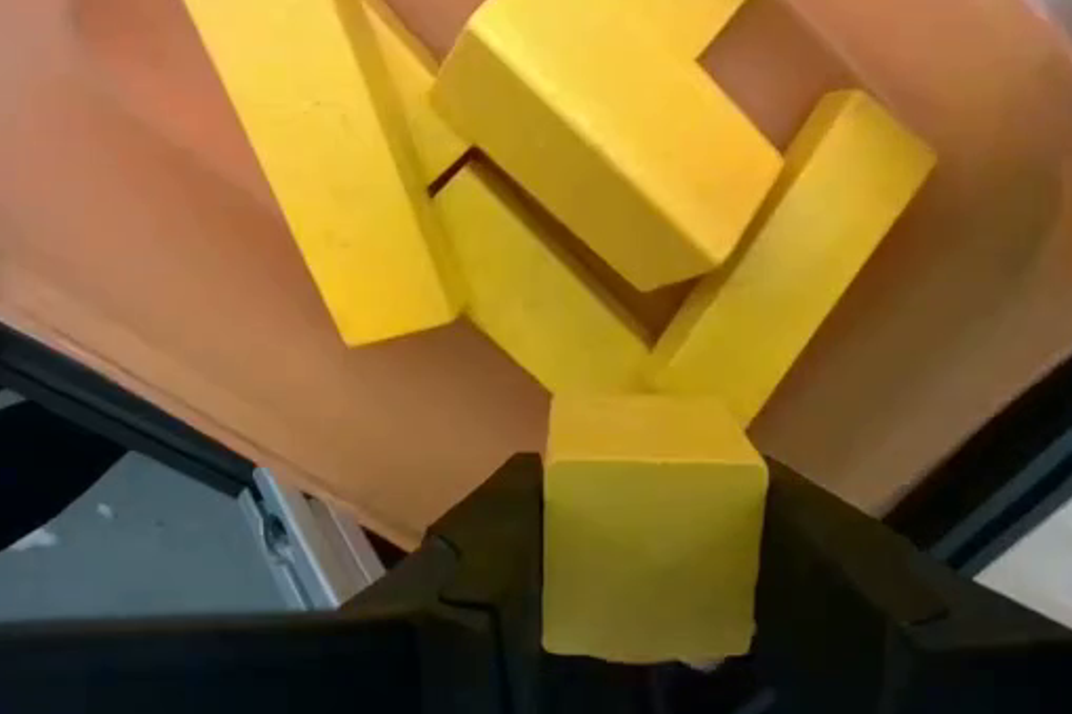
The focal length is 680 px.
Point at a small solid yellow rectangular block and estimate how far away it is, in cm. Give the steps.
Position in the image: (287, 34)
Edge pixels: (263, 173), (401, 110)
Size in pixels = sqrt((401 - 263)^2 + (173 - 110)^2) = 152 px
Actual size: about 3.0 cm
Depth = focal length * actual size / size in pixels = 680 * 3.0 / 152 = 13.4 cm
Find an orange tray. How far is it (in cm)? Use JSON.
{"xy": [100, 228], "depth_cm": 16.3}
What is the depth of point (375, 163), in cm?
13.3
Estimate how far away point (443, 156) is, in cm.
14.0
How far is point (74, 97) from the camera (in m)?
0.150
